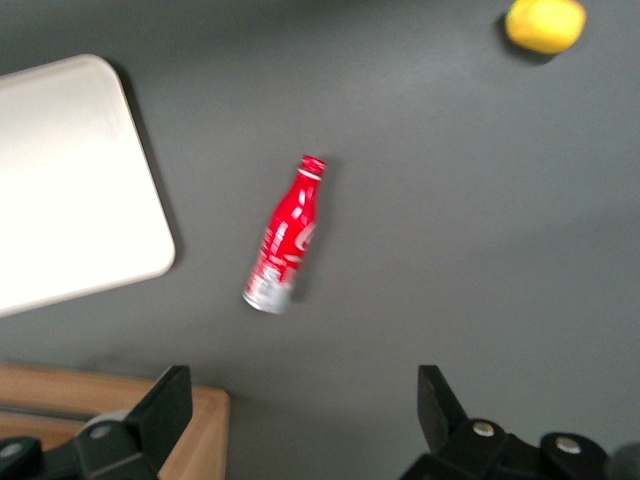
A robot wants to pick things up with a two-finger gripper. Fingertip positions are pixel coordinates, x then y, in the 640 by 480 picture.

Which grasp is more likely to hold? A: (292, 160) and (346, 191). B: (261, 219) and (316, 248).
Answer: B

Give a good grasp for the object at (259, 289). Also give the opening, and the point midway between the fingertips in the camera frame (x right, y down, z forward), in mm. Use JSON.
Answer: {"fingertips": [[261, 221], [318, 242]], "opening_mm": 72, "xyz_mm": [-41, -10, 464]}

